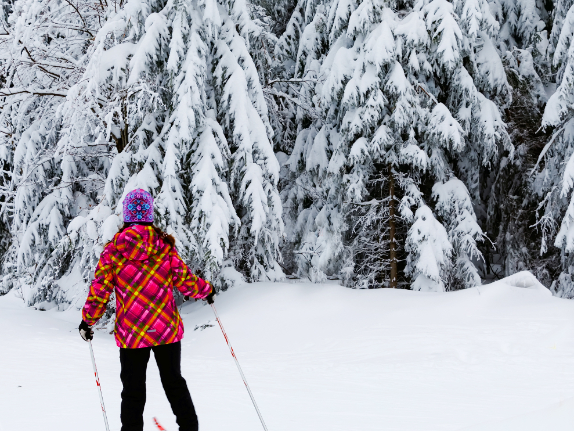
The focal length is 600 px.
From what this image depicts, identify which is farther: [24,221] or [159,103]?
[24,221]

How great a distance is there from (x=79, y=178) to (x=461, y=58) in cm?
780

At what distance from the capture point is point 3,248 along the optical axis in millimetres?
18223

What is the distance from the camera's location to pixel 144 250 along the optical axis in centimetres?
385

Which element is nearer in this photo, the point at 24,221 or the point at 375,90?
the point at 375,90

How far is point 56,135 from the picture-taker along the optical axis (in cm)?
1317

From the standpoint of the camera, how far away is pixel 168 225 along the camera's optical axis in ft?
32.3

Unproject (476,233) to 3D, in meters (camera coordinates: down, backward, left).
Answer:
(0.33, -11.23, -3.48)

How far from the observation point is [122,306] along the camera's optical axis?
3797 mm

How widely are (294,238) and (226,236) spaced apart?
319 centimetres

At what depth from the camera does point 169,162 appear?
9888mm

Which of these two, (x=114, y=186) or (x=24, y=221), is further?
(x=24, y=221)

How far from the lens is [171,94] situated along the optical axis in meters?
10.4

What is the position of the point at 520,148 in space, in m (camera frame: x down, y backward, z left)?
(-1.33, -12.26, -4.65)

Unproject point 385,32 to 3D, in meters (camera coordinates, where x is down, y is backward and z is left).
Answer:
(-3.17, -10.57, -1.69)

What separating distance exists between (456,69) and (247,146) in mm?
4109

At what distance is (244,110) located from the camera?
1016cm

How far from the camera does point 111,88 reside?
1025 centimetres

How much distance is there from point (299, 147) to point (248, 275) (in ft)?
9.52

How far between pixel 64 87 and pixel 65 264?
4057 mm

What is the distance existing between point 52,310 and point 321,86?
317 inches
